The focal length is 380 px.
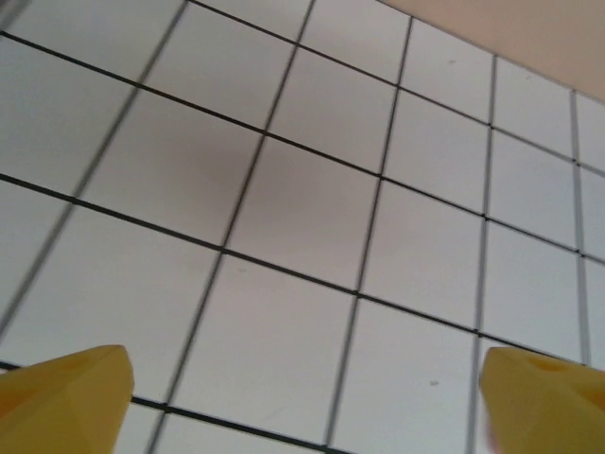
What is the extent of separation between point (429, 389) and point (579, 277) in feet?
0.596

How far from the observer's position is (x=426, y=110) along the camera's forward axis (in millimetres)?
344

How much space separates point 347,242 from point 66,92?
0.749ft

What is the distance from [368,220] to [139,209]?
0.165 metres

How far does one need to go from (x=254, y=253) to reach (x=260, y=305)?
1.41 inches

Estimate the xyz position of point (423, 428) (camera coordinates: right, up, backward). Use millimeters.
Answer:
(82, -133, -248)

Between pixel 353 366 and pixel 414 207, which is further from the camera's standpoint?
pixel 414 207

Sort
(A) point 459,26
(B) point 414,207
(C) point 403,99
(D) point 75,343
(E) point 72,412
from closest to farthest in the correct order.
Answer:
1. (E) point 72,412
2. (D) point 75,343
3. (B) point 414,207
4. (C) point 403,99
5. (A) point 459,26

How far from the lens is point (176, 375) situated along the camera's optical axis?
0.221 meters

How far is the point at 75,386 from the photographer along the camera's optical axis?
0.246 feet

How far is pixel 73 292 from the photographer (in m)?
0.222

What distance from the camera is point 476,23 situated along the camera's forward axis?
37.4 cm

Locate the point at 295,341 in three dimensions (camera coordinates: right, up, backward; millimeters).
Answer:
(-3, -74, -246)

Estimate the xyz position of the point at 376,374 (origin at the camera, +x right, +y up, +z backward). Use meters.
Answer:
(0.051, -0.098, -0.252)

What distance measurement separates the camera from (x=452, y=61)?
14.79 inches

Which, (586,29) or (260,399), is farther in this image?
(586,29)

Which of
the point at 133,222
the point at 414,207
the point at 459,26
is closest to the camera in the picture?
the point at 133,222

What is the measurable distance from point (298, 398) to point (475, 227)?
7.87 inches

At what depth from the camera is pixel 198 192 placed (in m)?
0.263

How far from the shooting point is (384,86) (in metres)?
0.341

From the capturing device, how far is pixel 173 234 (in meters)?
0.249

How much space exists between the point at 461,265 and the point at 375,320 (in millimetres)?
90
